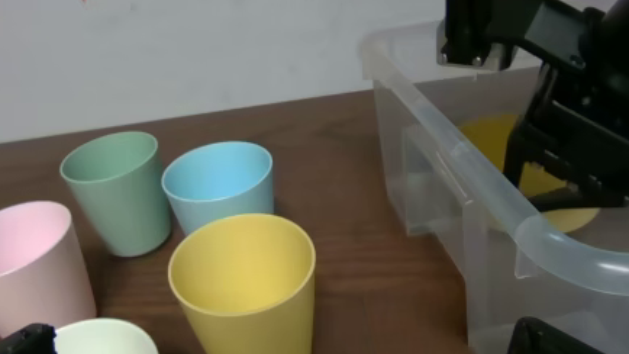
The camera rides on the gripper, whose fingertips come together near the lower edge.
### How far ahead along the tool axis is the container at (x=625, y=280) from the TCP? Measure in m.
0.043

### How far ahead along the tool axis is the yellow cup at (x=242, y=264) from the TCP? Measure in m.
0.162

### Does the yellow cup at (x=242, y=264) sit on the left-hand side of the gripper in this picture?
yes

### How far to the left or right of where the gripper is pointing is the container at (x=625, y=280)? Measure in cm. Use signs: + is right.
+10.8

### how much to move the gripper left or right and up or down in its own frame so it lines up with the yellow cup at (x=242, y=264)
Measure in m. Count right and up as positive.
-0.018, -0.099

